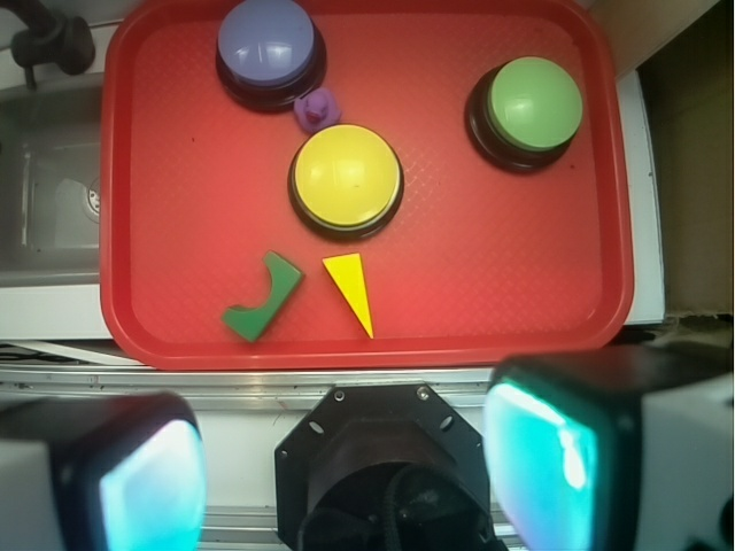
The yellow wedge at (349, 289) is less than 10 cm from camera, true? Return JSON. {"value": false}
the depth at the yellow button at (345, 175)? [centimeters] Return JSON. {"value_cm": 26.0}
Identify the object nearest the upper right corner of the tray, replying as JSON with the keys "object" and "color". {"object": "round button with a dark base", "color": "light green"}
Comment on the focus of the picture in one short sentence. The tray and the things on it are fairly sharp, while the gripper fingers in the foreground are blurry.
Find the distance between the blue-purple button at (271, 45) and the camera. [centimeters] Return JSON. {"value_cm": 26.1}
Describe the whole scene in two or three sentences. A red tray sits beside a grey sink, holding three round, domed buttons with dark bases, along with a green block, a yellow wedge and a small purple object. In front of the tray are metal rails and a black plate, with the gripper's two dark, glowing-faced fingers at the lower left and right.
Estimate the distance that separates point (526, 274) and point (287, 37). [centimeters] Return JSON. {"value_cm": 25.1}
